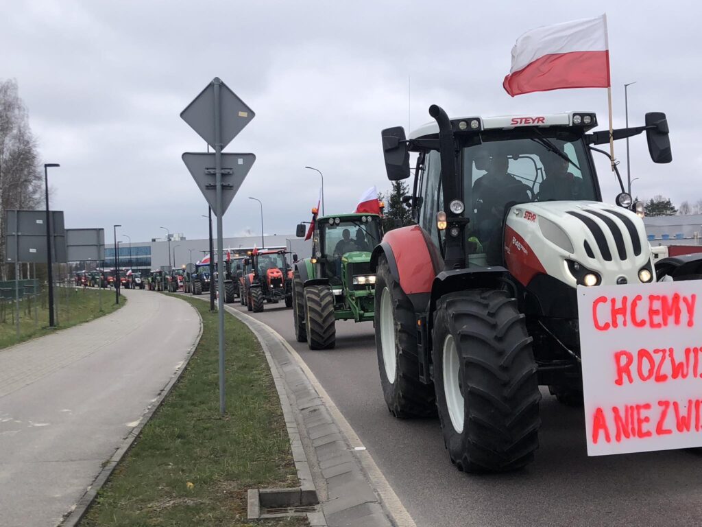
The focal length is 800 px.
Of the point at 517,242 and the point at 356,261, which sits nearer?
the point at 517,242

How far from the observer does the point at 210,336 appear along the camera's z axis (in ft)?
68.9

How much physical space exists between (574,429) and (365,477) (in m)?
2.06

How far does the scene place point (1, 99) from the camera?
48312 millimetres

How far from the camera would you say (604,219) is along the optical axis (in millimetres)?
5465

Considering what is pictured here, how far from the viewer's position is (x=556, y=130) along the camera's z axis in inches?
265

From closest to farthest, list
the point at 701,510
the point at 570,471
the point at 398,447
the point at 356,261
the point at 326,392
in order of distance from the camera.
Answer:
the point at 701,510, the point at 570,471, the point at 398,447, the point at 326,392, the point at 356,261

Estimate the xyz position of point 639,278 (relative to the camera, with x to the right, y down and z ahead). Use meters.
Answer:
(1.94, 0.10, 5.36)

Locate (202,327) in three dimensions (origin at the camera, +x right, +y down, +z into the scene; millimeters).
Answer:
(-4526, 1955, 24328)

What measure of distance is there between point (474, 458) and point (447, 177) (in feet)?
6.88

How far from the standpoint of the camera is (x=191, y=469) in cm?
638

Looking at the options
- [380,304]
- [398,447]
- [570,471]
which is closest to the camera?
[570,471]

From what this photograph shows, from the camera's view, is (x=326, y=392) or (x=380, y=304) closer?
(x=380, y=304)

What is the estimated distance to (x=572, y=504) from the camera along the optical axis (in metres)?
4.91

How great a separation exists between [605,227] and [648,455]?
1.82 meters

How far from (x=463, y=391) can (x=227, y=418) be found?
3817 mm

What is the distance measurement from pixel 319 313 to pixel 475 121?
9.14m

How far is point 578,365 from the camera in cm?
542

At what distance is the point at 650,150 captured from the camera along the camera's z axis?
6547 millimetres

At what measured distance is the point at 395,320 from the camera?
7.38m

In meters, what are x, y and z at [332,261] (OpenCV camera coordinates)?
(-0.39, -0.04, 17.17)

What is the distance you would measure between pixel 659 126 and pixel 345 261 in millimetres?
10102

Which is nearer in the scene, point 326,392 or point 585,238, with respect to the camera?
point 585,238
